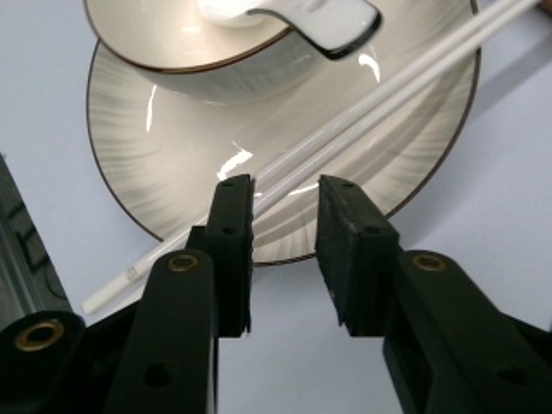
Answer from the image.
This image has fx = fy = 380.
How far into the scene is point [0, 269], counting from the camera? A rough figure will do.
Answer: 97 cm.
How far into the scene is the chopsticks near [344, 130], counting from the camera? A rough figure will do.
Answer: 15 cm.
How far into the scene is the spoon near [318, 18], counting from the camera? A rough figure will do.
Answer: 10 cm.
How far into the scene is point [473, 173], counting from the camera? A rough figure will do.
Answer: 16 cm.
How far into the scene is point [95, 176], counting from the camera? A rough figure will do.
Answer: 22 cm.
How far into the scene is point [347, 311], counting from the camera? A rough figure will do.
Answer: 8 cm.
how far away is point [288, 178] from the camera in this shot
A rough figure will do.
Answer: 15 cm.
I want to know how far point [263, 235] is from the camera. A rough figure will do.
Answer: 17 cm.
